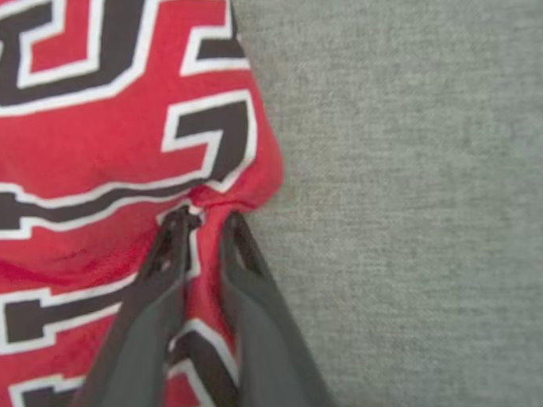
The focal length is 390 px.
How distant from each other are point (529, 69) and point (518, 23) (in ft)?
0.043

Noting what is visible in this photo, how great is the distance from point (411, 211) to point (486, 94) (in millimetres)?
36

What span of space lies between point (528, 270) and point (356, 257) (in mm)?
39

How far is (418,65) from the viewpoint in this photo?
111 millimetres

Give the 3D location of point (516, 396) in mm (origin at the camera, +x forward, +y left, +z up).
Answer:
(101, -54, -44)

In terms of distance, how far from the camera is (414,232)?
10.4 centimetres

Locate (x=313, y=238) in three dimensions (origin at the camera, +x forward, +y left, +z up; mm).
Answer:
(103, -10, -9)

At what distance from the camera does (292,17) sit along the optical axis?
11.1 cm

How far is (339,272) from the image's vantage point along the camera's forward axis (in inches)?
4.03

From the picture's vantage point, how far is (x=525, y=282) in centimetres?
10.4

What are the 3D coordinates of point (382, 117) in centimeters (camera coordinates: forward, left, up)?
(10.8, -2.8, 2.2)

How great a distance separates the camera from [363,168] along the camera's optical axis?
10.6 centimetres

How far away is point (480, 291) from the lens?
103mm

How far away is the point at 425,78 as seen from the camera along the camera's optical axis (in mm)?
110

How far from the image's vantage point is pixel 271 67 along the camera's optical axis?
4.28 inches

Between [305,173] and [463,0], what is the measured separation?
0.064m

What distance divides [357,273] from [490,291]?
0.030 metres
